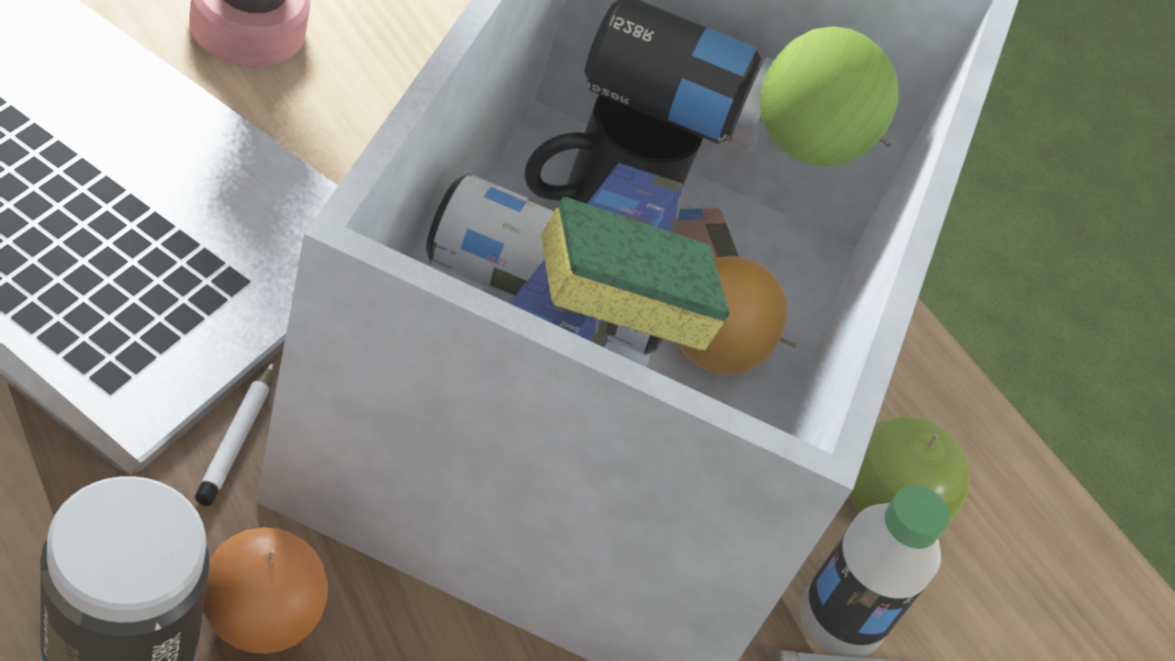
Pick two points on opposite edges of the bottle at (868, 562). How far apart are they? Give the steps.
Real size ~ 4.9 cm
Opposite edges: (839, 540), (915, 598)
Size in pixels = sqrt((915 - 839)**2 + (598 - 540)**2) = 96 px
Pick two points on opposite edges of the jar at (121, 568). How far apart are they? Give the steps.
Real size ~ 7.3 cm
Opposite edges: (40, 568), (208, 568)
Size in pixels = 208 - 40 = 168 px
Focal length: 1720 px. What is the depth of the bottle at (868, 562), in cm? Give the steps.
Distance from the camera = focal length * real size / size in pixels = 1720 * 4.9 / 96 = 87.8 cm
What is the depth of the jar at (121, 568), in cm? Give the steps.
Distance from the camera = focal length * real size / size in pixels = 1720 * 7.3 / 168 = 74.7 cm
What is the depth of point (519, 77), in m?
1.03
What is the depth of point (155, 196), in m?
1.00
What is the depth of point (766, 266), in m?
1.10
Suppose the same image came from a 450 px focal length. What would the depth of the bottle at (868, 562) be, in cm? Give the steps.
Distance from the camera = focal length * real size / size in pixels = 450 * 4.9 / 96 = 23.0 cm
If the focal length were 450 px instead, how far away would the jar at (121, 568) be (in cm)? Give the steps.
Distance from the camera = focal length * real size / size in pixels = 450 * 7.3 / 168 = 19.6 cm
